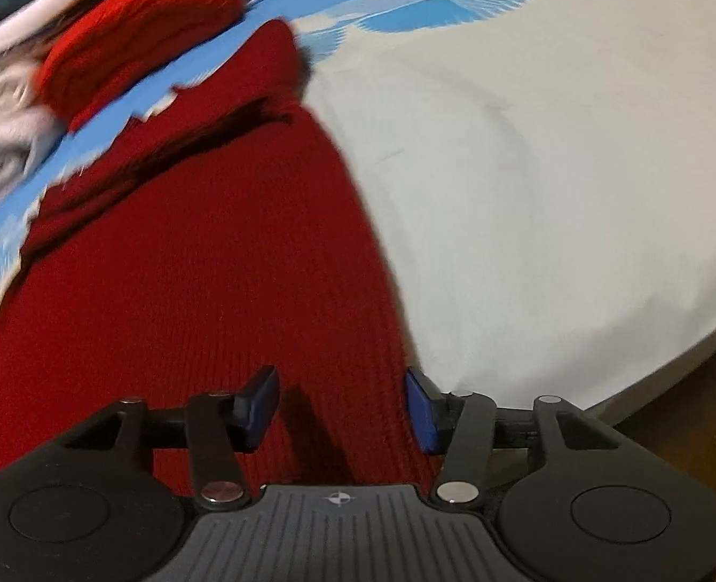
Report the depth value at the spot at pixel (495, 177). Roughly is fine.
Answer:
229mm.
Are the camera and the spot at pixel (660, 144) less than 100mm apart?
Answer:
No.
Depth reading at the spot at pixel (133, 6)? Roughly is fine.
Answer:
628mm.
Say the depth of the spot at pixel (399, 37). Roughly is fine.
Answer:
403mm.
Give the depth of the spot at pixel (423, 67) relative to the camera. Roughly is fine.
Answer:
339mm.
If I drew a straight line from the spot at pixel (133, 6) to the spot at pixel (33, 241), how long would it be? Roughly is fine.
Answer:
629mm.
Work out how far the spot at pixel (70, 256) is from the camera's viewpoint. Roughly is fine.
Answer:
365mm.
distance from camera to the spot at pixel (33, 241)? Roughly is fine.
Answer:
401mm.
